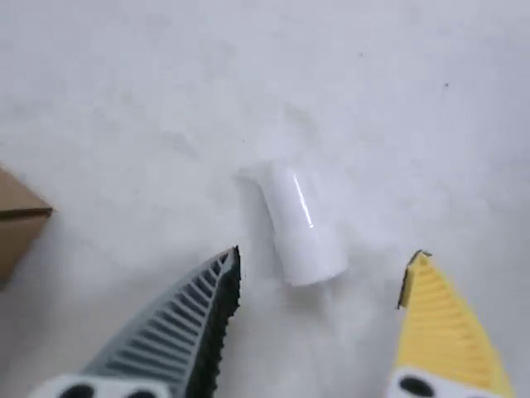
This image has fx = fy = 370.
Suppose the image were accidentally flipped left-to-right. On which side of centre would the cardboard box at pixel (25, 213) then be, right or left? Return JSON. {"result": "right"}
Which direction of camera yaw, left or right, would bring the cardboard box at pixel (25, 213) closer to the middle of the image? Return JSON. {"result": "left"}
